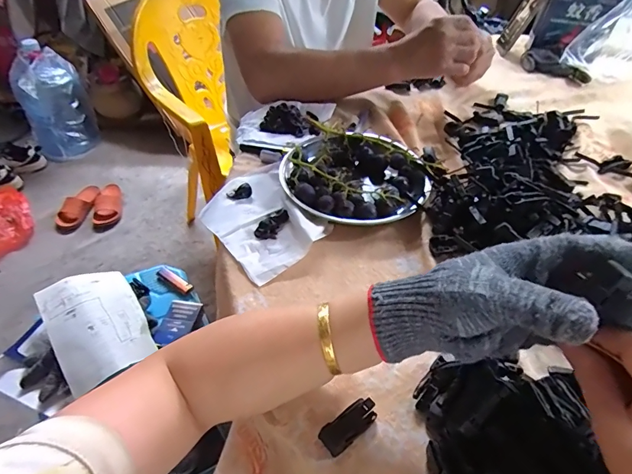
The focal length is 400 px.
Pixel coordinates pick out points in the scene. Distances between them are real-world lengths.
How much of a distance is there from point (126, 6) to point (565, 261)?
8.010ft

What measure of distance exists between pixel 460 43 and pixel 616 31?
43.9cm

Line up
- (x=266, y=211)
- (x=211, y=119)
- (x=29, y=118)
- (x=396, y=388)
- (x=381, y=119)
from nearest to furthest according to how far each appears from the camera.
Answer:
(x=396, y=388), (x=266, y=211), (x=381, y=119), (x=211, y=119), (x=29, y=118)

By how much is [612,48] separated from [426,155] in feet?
2.09

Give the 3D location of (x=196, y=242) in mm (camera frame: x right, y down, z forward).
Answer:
(-474, 20, 1589)

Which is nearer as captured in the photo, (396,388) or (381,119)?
(396,388)

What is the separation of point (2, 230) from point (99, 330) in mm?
1337

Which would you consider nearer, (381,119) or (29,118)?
(381,119)

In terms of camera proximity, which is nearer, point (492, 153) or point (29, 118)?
point (492, 153)

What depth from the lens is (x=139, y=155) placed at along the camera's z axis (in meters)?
2.10

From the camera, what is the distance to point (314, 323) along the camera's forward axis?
297 mm

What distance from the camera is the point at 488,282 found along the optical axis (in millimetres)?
248

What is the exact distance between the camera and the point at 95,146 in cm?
210.8

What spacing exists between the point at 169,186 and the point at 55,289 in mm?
1272

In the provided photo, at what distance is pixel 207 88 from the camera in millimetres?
1468

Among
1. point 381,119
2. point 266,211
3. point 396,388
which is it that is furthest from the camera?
point 381,119

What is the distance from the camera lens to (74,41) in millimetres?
2336

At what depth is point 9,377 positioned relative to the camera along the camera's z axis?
0.62 meters

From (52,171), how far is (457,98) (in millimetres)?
2054

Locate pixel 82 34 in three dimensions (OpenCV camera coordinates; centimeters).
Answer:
(-134.2, -116.5, 230.2)

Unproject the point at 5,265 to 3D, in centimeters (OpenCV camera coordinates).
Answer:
(-117.6, 10.9, 151.7)

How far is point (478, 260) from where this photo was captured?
0.872 ft

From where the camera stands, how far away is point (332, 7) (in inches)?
35.45
